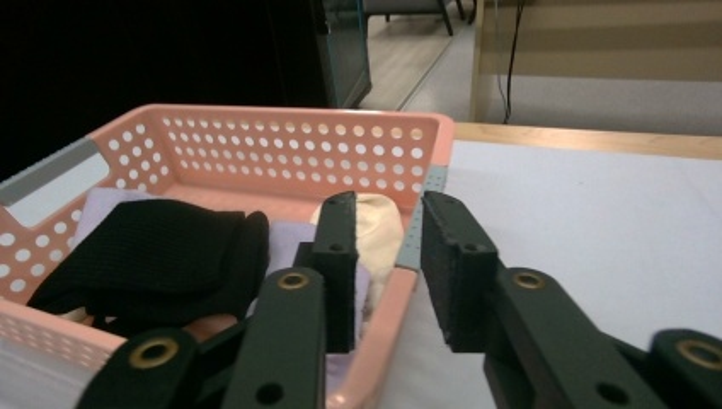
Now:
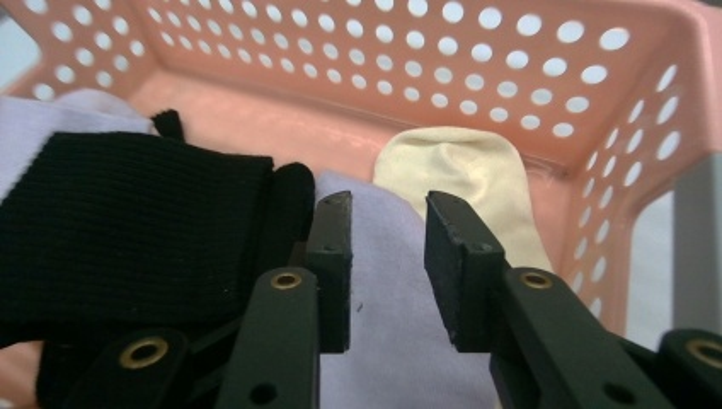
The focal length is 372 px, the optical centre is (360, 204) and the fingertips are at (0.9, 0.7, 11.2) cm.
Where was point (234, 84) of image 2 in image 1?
[223, 188]
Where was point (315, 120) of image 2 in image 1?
[275, 202]
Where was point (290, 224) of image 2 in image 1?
[252, 254]
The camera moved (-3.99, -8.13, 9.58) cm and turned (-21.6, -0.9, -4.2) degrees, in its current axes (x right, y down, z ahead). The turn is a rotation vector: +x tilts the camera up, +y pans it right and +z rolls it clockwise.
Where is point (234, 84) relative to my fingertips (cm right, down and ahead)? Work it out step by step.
Match in image 1: (223, 188)
Lens distortion: small
Without the rotation = (223, 188) rotated by (21.6, 0.9, 4.2) degrees = (224, 27)
Disparity in y = 27 - 84 = -57 px
Pixels from centre = 27 - 204 = -177 px
Depth = (focal length * move down - pixels from centre * move ahead) / disparity = (372 * (-8.13) - (-177) * 9.58) / (-57) = (-3024.36 - (-1695.66)) / (-57) = -1328.7 / (-57) = 23.3 cm
Right of the camera = (x - centre x) * depth / focal length = (234 - 360) * 23.3 / 372 = -7.9 cm
Down from the camera = (y - centre y) * depth / focal length = (84 - 204) * 23.3 / 372 = -7.5 cm
From the fingertips = (right, down, depth) - fingertips = (-7.9, -7.5, 23.3) - (0.9, 0.7, 11.2) = (-8.8, -8.2, 12.1) cm
Between the fingers? no
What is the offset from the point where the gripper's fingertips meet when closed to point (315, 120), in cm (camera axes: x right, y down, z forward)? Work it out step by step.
Match in image 1: (275, 202)
Lens distortion: small
Without the rotation = (275, 202) rotated by (21.6, 0.9, 4.2) degrees = (280, 48)
Disparity in y = 48 - 120 = -72 px
Pixels from centre = 48 - 204 = -156 px
Depth = (focal length * move down - pixels from centre * move ahead) / disparity = (372 * (-8.13) - (-156) * 9.58) / (-72) = (-3024.36 - (-1494.48)) / (-72) = -1529.88 / (-72) = 21.2 cm
Right of the camera = (x - centre x) * depth / focal length = (315 - 360) * 21.2 / 372 = -2.6 cm
Down from the camera = (y - centre y) * depth / focal length = (120 - 204) * 21.2 / 372 = -4.8 cm
From the fingertips = (right, down, depth) - fingertips = (-2.6, -4.8, 21.2) - (0.9, 0.7, 11.2) = (-3.5, -5.5, 10.0) cm
Between the fingers? no
